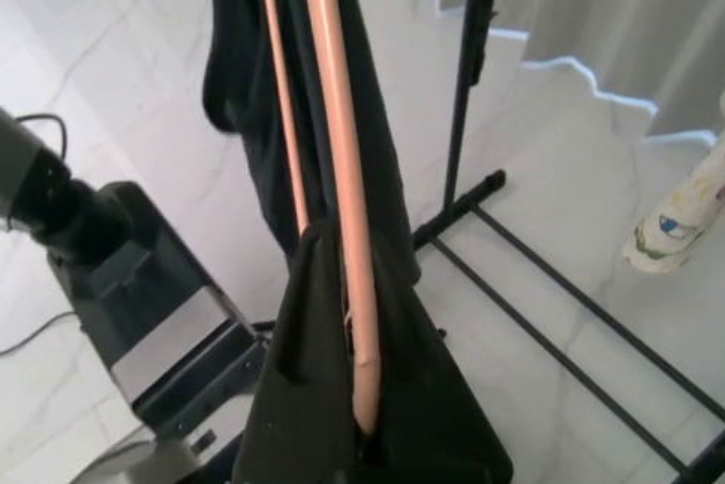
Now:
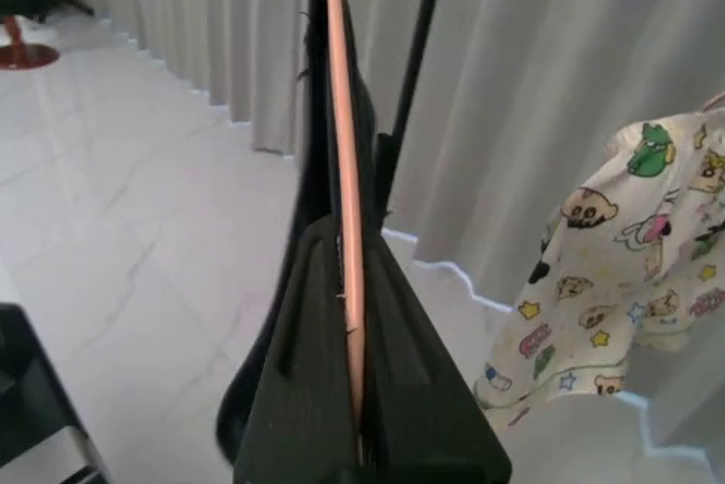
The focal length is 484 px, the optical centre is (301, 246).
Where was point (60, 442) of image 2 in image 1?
[201, 301]
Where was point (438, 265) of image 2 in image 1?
[552, 64]
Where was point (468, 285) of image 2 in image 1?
[590, 81]
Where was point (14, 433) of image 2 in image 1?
[161, 295]
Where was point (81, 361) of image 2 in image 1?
[199, 215]
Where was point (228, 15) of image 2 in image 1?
out of view
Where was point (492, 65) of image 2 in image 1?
out of view
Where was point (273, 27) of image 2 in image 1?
out of view
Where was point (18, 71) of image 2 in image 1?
out of view
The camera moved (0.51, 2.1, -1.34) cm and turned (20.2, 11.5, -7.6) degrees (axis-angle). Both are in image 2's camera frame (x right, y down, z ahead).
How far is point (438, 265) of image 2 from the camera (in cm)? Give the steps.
Same point in image 1: (552, 64)
Lens distortion: small
Corrected for the turn = (552, 64) rotated by (-20.2, -11.5, 7.6) degrees = (437, 273)
Shift in y = 273 - 265 = 8 px, too small to triangulate
Depth: about 167.4 cm
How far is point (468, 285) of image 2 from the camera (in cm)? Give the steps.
Same point in image 1: (590, 81)
Lens distortion: small
Corrected for the turn = (590, 81) rotated by (-20.2, -11.5, 7.6) degrees = (468, 292)
Shift in y = 292 - 285 = 7 px, too small to triangulate
Depth: about 160.6 cm
